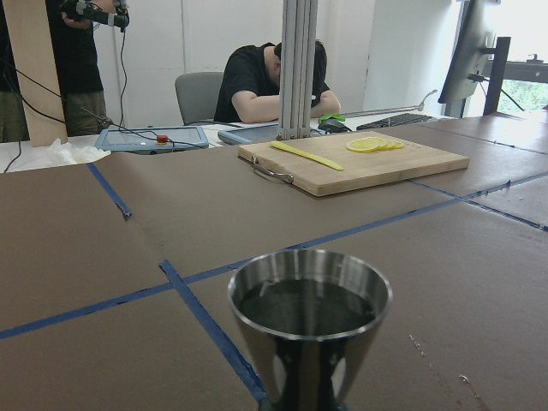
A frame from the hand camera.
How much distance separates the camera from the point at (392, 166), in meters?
The depth is 0.620 m.
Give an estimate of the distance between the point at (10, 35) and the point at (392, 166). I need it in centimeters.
100.5 cm
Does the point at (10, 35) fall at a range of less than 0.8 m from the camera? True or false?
false
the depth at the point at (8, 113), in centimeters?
Somewhere near 133.0 cm.
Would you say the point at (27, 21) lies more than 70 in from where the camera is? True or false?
false
